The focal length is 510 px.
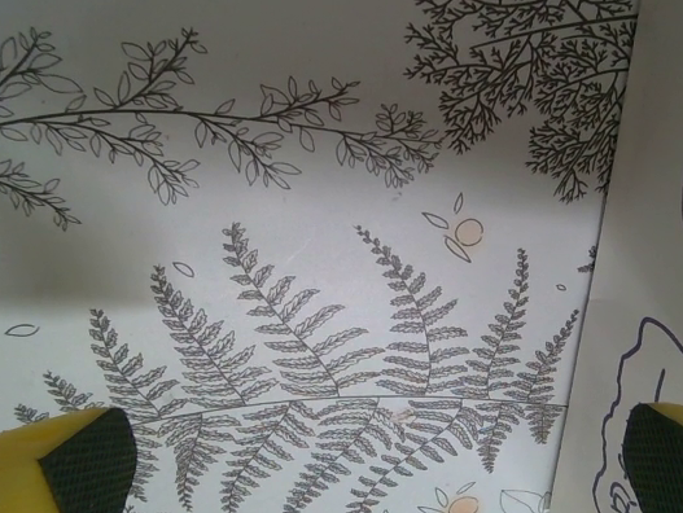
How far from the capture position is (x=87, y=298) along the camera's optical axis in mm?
117

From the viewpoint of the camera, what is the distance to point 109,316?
0.393 ft

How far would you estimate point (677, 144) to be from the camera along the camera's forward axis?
99 mm

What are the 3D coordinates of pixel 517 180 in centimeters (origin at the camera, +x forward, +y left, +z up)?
(11.9, -4.3, 1.8)

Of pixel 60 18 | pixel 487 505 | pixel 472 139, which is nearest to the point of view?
pixel 60 18

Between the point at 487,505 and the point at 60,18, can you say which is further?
the point at 487,505

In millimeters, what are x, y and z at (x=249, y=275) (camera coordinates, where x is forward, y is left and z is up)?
(120, 21, -4)

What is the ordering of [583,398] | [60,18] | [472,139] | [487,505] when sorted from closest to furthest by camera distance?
[60,18]
[472,139]
[583,398]
[487,505]

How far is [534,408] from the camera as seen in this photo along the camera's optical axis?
15.3cm

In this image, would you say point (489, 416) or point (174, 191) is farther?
point (489, 416)

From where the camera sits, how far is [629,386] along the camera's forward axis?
0.406ft

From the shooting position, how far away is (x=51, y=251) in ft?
0.365

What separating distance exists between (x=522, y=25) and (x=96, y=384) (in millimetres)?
129

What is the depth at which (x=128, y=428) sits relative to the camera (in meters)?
0.098

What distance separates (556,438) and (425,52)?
5.01 inches

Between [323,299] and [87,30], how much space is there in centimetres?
7.5

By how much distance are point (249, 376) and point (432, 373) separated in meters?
0.050

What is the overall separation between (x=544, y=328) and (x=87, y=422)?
0.372ft

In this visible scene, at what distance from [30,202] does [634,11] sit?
136mm

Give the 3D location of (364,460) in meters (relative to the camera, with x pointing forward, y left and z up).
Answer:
(0.151, -0.007, -0.061)

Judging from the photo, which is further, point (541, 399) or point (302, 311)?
point (541, 399)

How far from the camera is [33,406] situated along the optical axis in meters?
0.127

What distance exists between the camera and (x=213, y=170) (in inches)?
4.27
